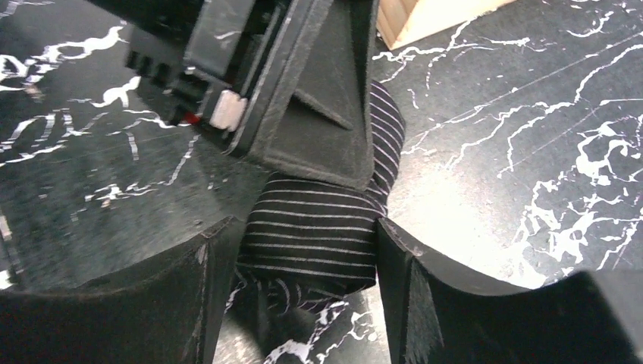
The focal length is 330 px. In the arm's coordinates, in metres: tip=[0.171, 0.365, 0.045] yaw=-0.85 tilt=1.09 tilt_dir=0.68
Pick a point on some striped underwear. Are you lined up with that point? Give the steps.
Striped underwear: at (306, 253)
Spot straight below the gripper: (304, 224)
Offset right in the picture ~ -0.001 m
Offset up in the picture ~ -0.013 m
Picture right, in the arm's axes = (cos(yaw), sin(yaw)) = (cos(-0.85), sin(-0.85)) = (0.660, -0.751)
Picture up, in the arm's axes = (-sin(yaw), cos(yaw)) = (0.751, 0.660)
Move = offset right * picture right + offset up * picture up = -0.001 * (0.660, -0.751) + (-0.013) * (0.751, 0.660) = (-0.010, -0.008) m
Goal = tip + move = (0.171, 0.365) + (-0.010, -0.008) = (0.161, 0.357) m
Length of the move = sqrt((-0.010)**2 + (-0.008)**2) = 0.013 m
Lined up (within 0.02 m)? 0.013 < 0.02, so yes
